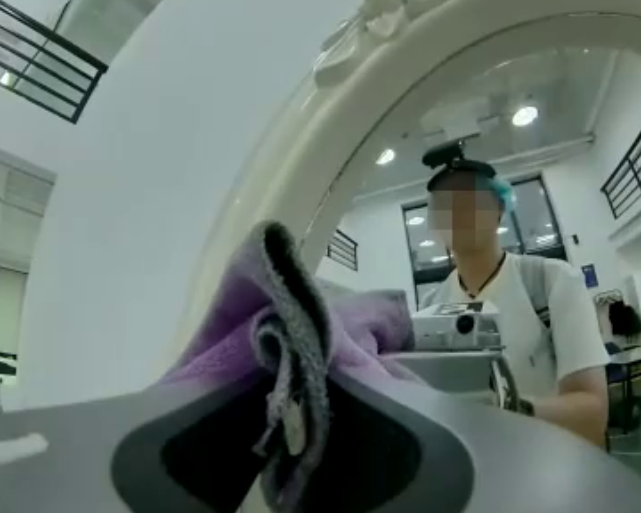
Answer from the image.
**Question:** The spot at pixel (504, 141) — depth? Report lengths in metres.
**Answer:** about 4.577 metres

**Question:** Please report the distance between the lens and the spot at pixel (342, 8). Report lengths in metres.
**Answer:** about 0.150 metres

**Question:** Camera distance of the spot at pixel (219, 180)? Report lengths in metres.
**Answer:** about 0.176 metres

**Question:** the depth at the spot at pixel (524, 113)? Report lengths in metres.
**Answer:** about 3.999 metres

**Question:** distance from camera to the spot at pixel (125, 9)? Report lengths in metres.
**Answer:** about 2.162 metres

